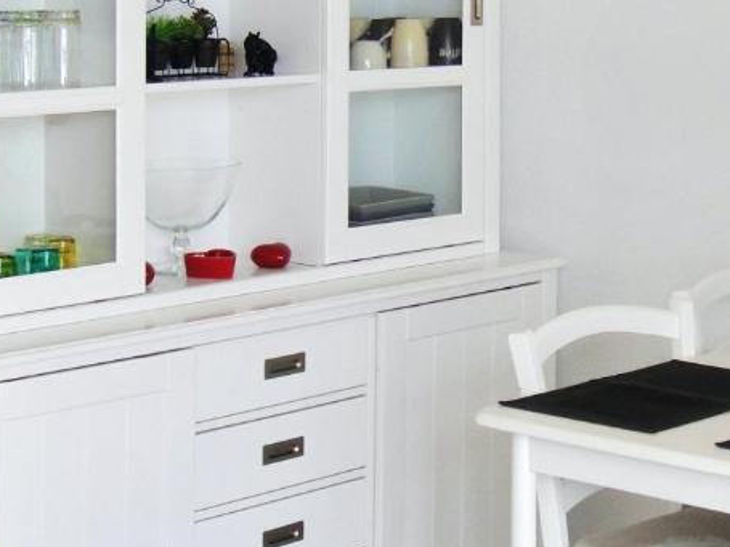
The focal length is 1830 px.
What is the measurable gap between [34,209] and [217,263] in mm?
441

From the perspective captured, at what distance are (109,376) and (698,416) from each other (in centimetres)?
111

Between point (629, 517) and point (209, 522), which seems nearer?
point (209, 522)

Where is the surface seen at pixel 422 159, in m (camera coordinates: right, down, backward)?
(0.13, -0.25, -4.09)

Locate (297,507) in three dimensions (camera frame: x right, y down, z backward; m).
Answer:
(-0.13, 0.47, -3.68)

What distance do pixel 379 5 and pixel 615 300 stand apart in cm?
87

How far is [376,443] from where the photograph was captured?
150 inches

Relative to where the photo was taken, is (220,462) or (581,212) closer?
(220,462)

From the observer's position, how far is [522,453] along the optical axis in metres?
2.83

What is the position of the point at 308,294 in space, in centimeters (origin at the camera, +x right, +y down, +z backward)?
(-11, 4, -373)

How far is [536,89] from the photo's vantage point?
4274mm

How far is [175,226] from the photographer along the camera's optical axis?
3.81m

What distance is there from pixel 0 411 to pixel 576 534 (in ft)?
5.48

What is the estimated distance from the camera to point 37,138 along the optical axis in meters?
3.43

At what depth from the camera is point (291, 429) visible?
365cm

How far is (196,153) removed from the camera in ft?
13.2

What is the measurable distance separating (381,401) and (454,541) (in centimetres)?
40

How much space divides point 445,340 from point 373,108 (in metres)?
0.54

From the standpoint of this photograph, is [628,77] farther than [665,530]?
Yes

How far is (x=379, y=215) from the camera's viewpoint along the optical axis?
400 centimetres

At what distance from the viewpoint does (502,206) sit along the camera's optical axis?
4379mm
